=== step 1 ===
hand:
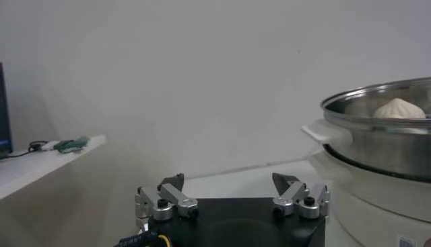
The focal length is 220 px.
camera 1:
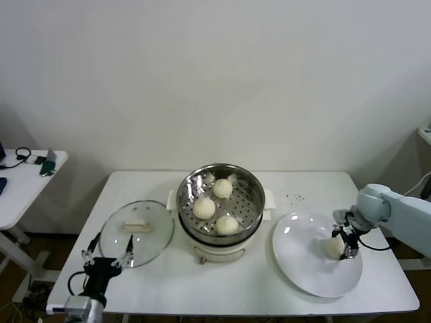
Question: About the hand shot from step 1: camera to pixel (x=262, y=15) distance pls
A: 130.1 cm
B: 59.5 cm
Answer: B

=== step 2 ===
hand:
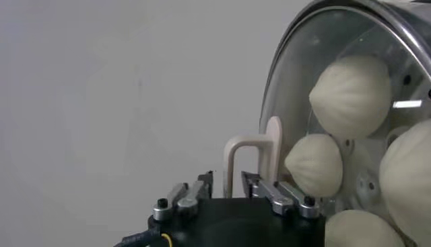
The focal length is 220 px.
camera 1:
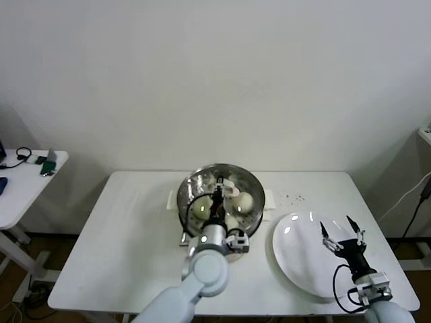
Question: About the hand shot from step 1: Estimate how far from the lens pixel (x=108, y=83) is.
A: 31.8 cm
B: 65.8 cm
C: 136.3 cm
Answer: B

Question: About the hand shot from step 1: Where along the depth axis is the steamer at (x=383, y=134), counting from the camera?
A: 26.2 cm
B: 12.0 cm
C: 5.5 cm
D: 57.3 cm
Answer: A

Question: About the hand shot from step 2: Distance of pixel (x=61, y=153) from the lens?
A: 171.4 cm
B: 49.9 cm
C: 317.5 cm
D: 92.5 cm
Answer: B

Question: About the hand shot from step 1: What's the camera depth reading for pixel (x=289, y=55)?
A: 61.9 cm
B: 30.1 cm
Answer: A

